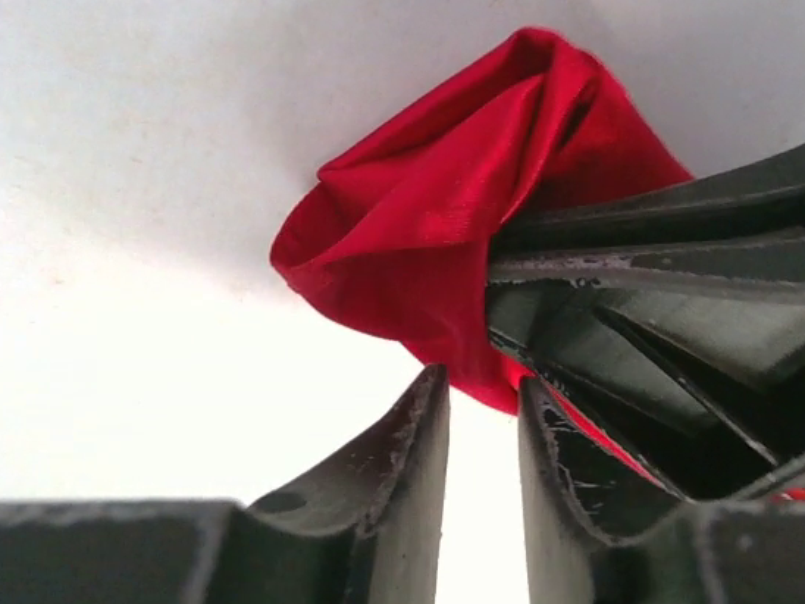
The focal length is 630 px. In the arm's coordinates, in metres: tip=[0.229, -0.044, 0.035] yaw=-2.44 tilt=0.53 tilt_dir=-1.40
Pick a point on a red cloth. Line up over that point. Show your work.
Red cloth: at (525, 135)
Where the gripper would land: (480, 388)
Offset right in the picture ≈ 0.011 m
Offset up in the picture ≈ 0.058 m
Picture right, in the arm's axes = (cos(yaw), sin(yaw)) = (cos(-2.44), sin(-2.44)) = (-0.764, -0.645)
Picture up, in the arm's axes = (-sin(yaw), cos(yaw)) = (0.645, -0.764)
Move = offset right × picture right + offset up × picture up = 0.011 × (-0.764, -0.645) + 0.058 × (0.645, -0.764) = (0.029, -0.051) m
Goal = tip + move = (0.229, -0.044) + (0.029, -0.051) = (0.258, -0.095) m
Distance to move = √(0.029² + (-0.051)²) = 0.059 m
Lined up to begin with (within 0.02 m)? 0.059 ≥ 0.02, so no
